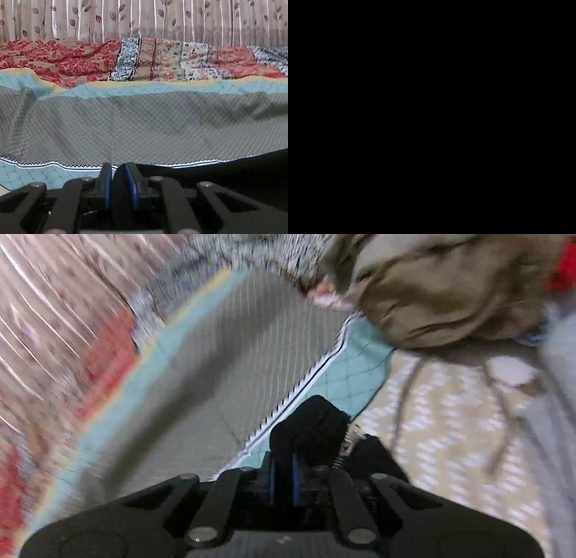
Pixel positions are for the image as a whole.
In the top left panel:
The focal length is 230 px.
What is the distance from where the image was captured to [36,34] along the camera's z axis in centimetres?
118.3

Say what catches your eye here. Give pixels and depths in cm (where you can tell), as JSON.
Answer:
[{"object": "black pants", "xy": [267, 174]}, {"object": "red patchwork blanket", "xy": [61, 62], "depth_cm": 89.7}]

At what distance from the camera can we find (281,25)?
3.969ft

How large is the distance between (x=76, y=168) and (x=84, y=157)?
1.57 inches

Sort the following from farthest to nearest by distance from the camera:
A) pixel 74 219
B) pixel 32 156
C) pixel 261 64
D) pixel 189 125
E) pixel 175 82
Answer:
pixel 261 64
pixel 175 82
pixel 189 125
pixel 32 156
pixel 74 219

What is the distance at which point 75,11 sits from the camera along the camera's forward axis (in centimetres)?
115.0

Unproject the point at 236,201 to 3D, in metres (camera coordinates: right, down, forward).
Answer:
(0.038, 0.034, 0.081)

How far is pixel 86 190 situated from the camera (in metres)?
0.096

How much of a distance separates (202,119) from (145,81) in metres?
0.216

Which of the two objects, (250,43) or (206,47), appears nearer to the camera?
(206,47)

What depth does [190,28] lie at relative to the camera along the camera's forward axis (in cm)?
123.5

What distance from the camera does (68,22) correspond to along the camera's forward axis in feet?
3.848

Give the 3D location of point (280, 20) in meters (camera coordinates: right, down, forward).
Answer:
(0.925, -0.625, 1.200)

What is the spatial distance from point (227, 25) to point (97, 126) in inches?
42.49

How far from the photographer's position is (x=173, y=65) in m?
0.923

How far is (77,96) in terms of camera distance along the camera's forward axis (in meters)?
0.654

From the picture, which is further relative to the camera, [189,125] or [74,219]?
[189,125]

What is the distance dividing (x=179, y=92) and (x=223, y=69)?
0.318m
